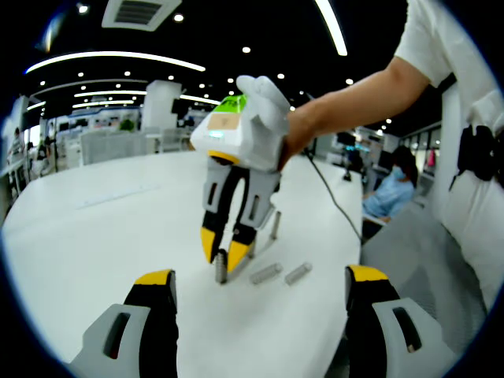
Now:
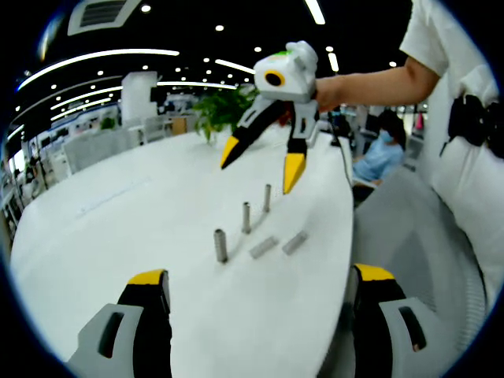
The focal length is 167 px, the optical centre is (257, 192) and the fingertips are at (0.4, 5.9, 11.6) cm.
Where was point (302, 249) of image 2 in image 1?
[305, 280]
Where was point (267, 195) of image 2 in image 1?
[276, 223]
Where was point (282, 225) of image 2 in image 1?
[287, 254]
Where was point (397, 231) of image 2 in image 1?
[403, 267]
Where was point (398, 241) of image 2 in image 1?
[403, 278]
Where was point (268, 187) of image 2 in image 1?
[278, 215]
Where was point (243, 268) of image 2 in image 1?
[243, 293]
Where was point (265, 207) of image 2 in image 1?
[272, 234]
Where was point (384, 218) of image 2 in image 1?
[391, 255]
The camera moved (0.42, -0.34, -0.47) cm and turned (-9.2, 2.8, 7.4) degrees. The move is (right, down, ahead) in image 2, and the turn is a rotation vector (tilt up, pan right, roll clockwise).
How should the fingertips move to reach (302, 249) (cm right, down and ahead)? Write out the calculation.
In image 1: (305, 280)
Lens distortion: too large to triangulate
Estimated depth ≈ 25.5 cm
Right of the camera ≈ 7.3 cm
Down from the camera ≈ 9.2 cm
From the fingertips = (right, down, depth) - fingertips = (7.3, 9.2, 25.5) - (0.4, 5.9, 11.6) = (6.9, 3.3, 13.9) cm
Would closing now pinch that exact spot? no
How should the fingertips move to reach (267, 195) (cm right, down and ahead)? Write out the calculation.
In image 1: (276, 223)
Lens distortion: small
Corrected for the turn = (276, 223) rotated by (9.2, -2.8, -7.4) degrees = (270, 194)
Disparity in x = 270 - 267 = 3 px, too small to triangulate
Estimated depth ≈ 32.9 cm
Right of the camera = (x - centre x) * depth / focal length = (267 - 257) * 32.9 / 167 = 2.0 cm
Down from the camera = (y - centre y) * depth / focal length = (195 - 192) * 32.9 / 167 = 0.6 cm
From the fingertips = (right, down, depth) - fingertips = (2.0, 0.6, 32.9) - (0.4, 5.9, 11.6) = (1.6, -5.3, 21.3) cm
Would closing now pinch that exact spot? no
